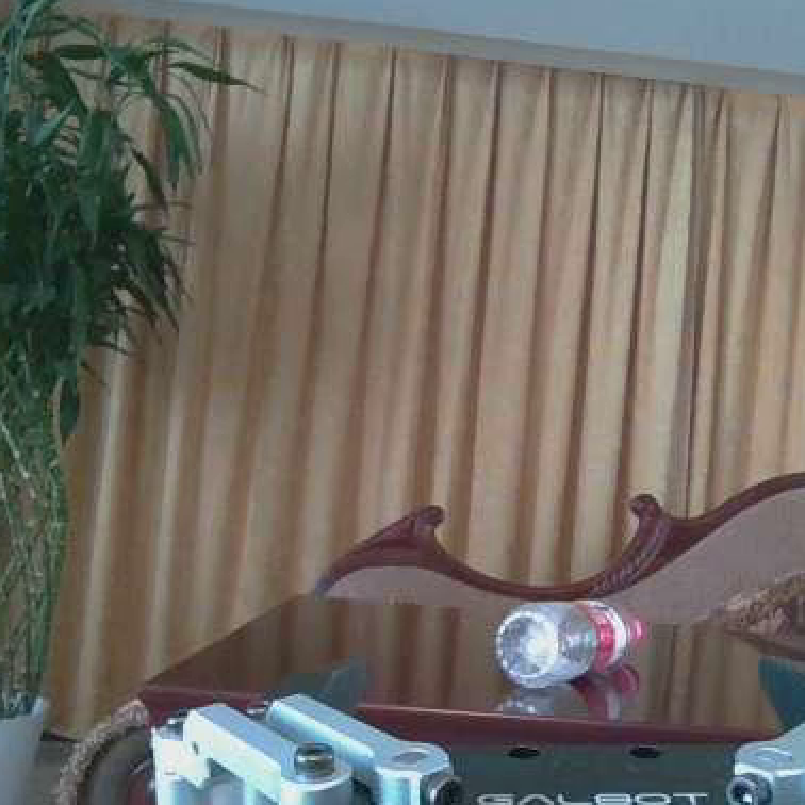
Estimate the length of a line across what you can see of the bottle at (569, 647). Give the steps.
True span ≈ 5.7 cm
Opposite edges: (567, 604), (571, 678)
Span in pixels = √((571 − 567)² + (678 − 604)²) = 74 px
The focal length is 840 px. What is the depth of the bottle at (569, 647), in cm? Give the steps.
Distance = focal length × true span ÷ span in pixels = 840 × 5.7 ÷ 74 = 64.7 cm
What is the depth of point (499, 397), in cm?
275.1
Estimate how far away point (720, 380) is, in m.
2.820
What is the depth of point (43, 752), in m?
2.585
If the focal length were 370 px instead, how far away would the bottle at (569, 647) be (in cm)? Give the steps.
Distance = focal length × true span ÷ span in pixels = 370 × 5.7 ÷ 74 = 28.5 cm
